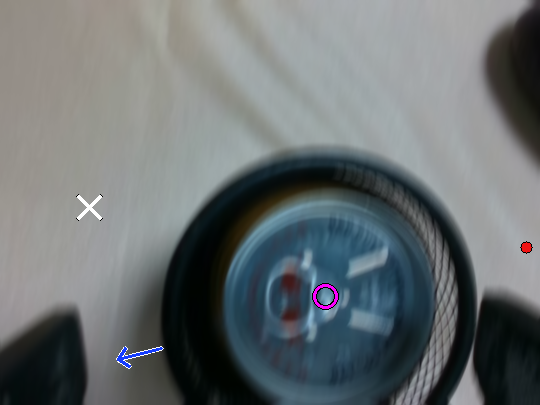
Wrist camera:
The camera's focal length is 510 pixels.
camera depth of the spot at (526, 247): 25.0 cm
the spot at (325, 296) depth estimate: 14.3 cm
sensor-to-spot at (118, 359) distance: 22.6 cm
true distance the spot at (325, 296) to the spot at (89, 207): 12.6 cm
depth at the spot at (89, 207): 22.4 cm
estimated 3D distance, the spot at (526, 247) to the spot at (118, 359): 19.7 cm
